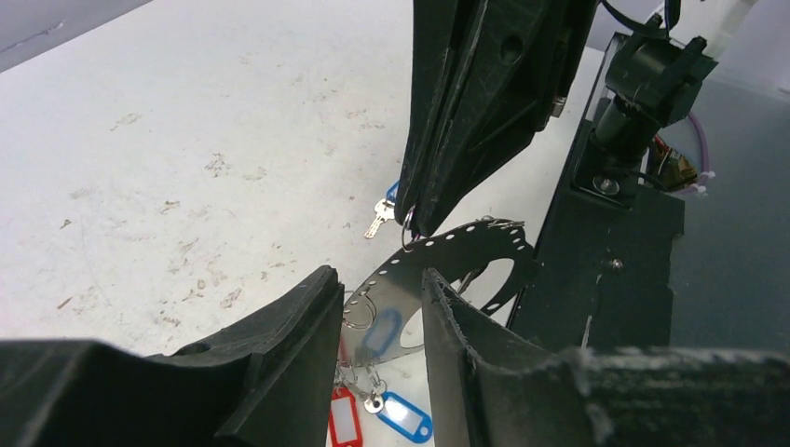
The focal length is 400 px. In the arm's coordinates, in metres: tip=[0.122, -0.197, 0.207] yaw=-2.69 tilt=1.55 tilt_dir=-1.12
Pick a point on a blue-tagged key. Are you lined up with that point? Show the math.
Blue-tagged key: pixel (401, 414)
Where the gripper would land, going straight down: (362, 411)
Error right in the picture ~ 0.030 m
Error up in the picture ~ -0.001 m
Picture right, in the arm's axes = (cos(yaw), sin(yaw)) = (cos(-2.69), sin(-2.69)) = (-0.900, -0.436)
Picture up, in the arm's axes = (-sin(yaw), cos(yaw)) = (0.436, -0.900)
Move = error right * picture right + error up * picture up = 0.030 * (-0.900, -0.436) + (-0.001) * (0.436, -0.900) = (-0.027, -0.012) m
New position = tip + move = (0.122, -0.197) + (-0.027, -0.012) = (0.095, -0.209) m
Length of the move = sqrt((-0.027)**2 + (-0.012)**2) = 0.030 m
Lined up (within 0.02 m)? 0.030 >= 0.02, so no
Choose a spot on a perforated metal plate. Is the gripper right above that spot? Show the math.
Perforated metal plate: pixel (382, 304)
Where the gripper would land, going straight down: (362, 411)
Error right in the picture ~ 0.004 m
Error up in the picture ~ 0.013 m
Picture right, in the arm's axes = (cos(yaw), sin(yaw)) = (cos(-2.69), sin(-2.69)) = (-0.900, -0.436)
Picture up, in the arm's axes = (-sin(yaw), cos(yaw)) = (0.436, -0.900)
Move = error right * picture right + error up * picture up = 0.004 * (-0.900, -0.436) + 0.013 * (0.436, -0.900) = (0.002, -0.013) m
New position = tip + move = (0.122, -0.197) + (0.002, -0.013) = (0.124, -0.210) m
Length of the move = sqrt(0.002**2 + (-0.013)**2) = 0.013 m
Lined up (within 0.02 m)? 0.013 < 0.02, so yes
